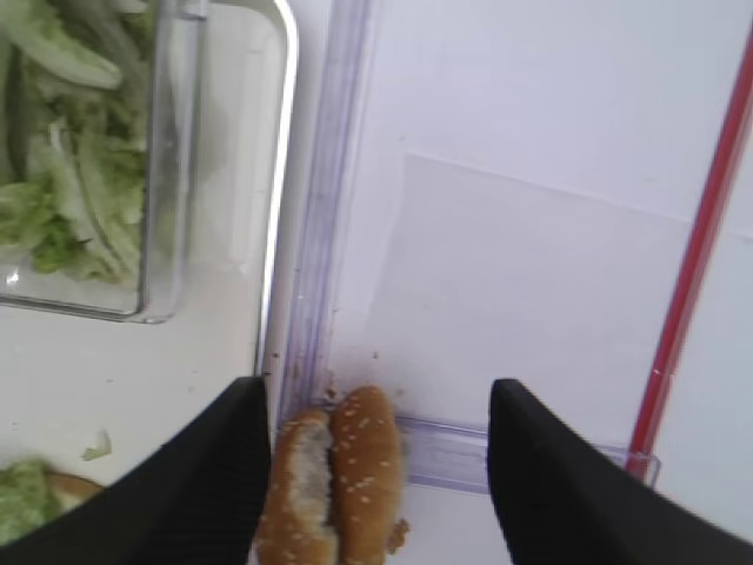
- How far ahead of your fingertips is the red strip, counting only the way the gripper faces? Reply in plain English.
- Approx. 5.7 inches.
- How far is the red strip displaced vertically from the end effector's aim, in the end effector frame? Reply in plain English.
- 1.2 inches up in the tool frame.
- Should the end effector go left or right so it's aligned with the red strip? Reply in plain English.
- Right, no doubt.
